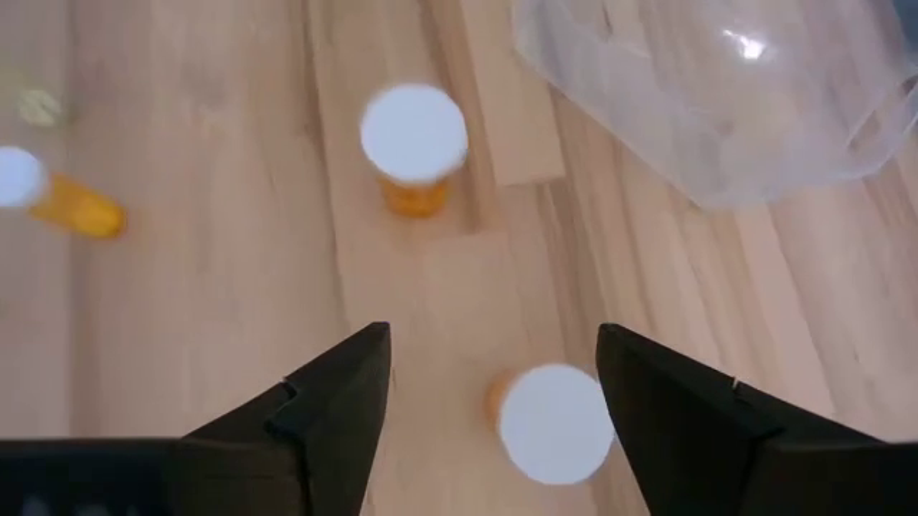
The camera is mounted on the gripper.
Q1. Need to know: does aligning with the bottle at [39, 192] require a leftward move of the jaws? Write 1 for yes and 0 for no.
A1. 1

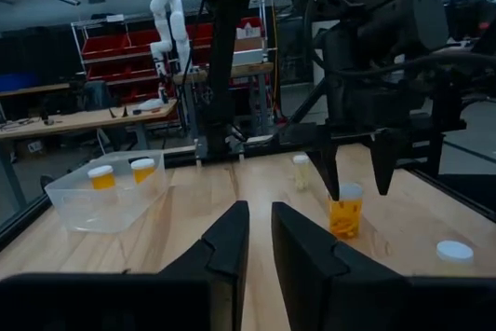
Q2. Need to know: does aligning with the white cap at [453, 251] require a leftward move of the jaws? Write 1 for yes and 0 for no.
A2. 0

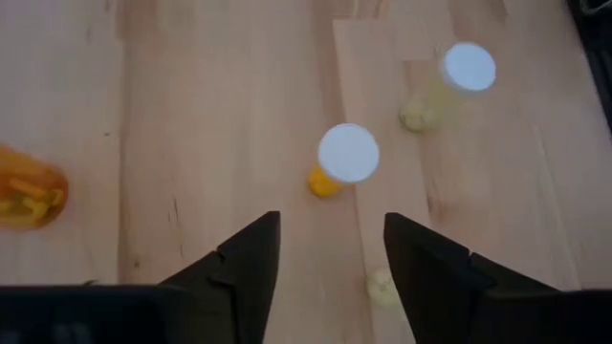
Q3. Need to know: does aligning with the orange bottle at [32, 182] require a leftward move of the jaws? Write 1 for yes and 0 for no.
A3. 1

